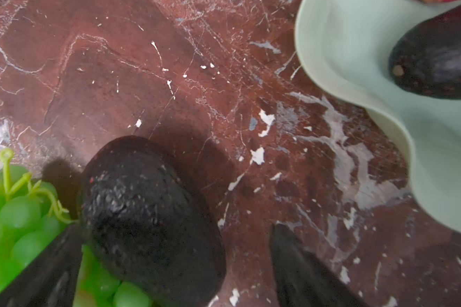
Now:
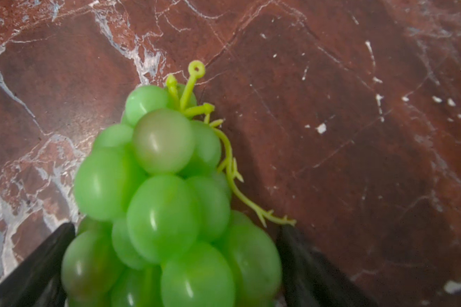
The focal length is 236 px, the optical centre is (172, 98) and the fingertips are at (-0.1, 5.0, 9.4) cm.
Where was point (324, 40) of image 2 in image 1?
[123, 54]
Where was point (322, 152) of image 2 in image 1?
[142, 140]
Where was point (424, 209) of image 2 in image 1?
[209, 146]
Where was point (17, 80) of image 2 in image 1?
out of view
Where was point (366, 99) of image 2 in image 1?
[161, 87]
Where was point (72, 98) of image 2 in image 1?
out of view
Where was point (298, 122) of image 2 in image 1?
[122, 126]
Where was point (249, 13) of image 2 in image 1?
[64, 54]
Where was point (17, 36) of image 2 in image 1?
out of view
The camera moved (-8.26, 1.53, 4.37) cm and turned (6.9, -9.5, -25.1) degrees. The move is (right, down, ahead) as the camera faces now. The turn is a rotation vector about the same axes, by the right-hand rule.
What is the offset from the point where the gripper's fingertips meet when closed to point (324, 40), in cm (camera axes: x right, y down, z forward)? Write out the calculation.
Same point in image 1: (123, 54)
Lens distortion: small
Corrected for the turn = (123, 54) rotated by (-6.9, 9.5, 25.1) degrees = (179, 75)
Parallax in x = 179 − 324 = -145 px
Pixels from centre = 179 − 172 = 7 px
Depth = (focal length × move right − pixels from centre × move ahead) / parallax = (236 × (-8.26) − 7 × 4.37) / (-145) = (-1949.36 − 30.59) / (-145) = -1979.95 / (-145) = 13.7 cm
Right of the camera ≈ 8.8 cm
Down from the camera ≈ -3.2 cm
Offset = (right, down, depth) − fingertips = (8.8, -3.2, 13.7) − (-0.1, 5.0, 9.4) = (8.9, -8.2, 4.3) cm
Between the fingers? no
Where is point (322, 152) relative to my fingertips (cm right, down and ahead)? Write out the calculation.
Same point in image 1: (142, 140)
Lens distortion: small
Corrected for the turn = (142, 140) rotated by (-6.9, 9.5, 25.1) degrees = (158, 160)
Parallax in x = 158 − 322 = -164 px
Pixels from centre = 158 − 172 = -14 px
Depth = (focal length × move right − pixels from centre × move ahead) / parallax = (236 × (-8.26) − (-14) × 4.37) / (-164) = (-1949.36 − (-61.18)) / (-164) = -1888.18 / (-164) = 11.5 cm
Right of the camera ≈ 7.3 cm
Down from the camera ≈ 2.4 cm
Offset = (right, down, depth) − fingertips = (7.3, 2.4, 11.5) − (-0.1, 5.0, 9.4) = (7.4, -2.6, 2.1) cm
Between the fingers? no
